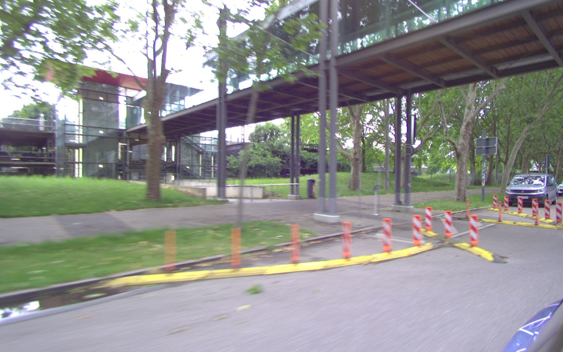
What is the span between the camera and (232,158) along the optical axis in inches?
1543

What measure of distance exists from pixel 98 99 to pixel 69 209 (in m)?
21.7

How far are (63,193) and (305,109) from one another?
12519 millimetres

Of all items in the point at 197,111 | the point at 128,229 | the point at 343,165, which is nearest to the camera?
the point at 128,229

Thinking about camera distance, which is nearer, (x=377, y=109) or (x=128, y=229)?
(x=128, y=229)

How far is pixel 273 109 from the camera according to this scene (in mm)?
17439

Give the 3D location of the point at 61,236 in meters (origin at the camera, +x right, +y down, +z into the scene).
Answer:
(-5.20, 1.37, 7.35)

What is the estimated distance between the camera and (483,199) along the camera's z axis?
18635 mm

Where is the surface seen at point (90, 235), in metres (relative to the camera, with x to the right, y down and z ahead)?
(-4.55, 1.36, 7.43)

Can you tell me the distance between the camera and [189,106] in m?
18.0

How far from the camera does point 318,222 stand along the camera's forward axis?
1008cm

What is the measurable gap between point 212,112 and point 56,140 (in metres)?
20.4

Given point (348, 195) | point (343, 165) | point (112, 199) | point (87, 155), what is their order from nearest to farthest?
point (112, 199) < point (348, 195) < point (87, 155) < point (343, 165)

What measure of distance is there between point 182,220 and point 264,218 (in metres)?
2.65

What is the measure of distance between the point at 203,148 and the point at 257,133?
325 inches

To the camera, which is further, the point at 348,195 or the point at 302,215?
the point at 348,195

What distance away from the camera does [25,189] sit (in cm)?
1309

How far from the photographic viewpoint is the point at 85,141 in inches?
1095

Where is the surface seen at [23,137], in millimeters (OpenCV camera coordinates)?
(-27027, -3914, 32515)

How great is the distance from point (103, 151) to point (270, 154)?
1789cm

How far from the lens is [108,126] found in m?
28.9

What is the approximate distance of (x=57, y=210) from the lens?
10343 millimetres
